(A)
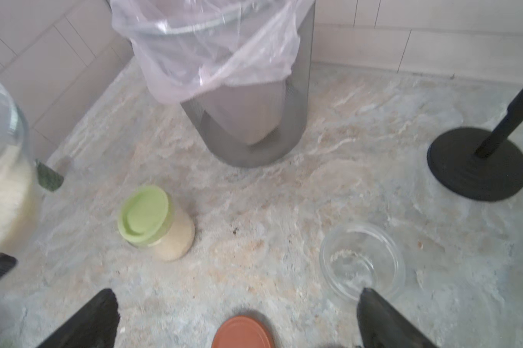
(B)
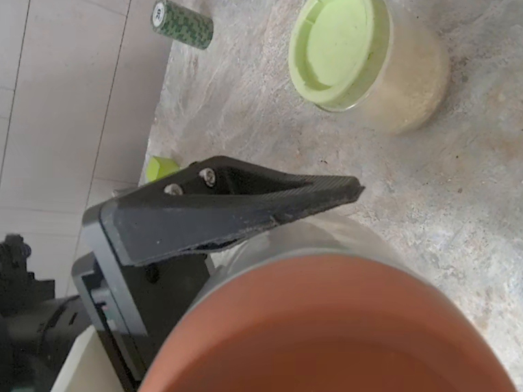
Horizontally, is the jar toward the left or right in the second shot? right
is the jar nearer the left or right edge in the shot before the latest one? left
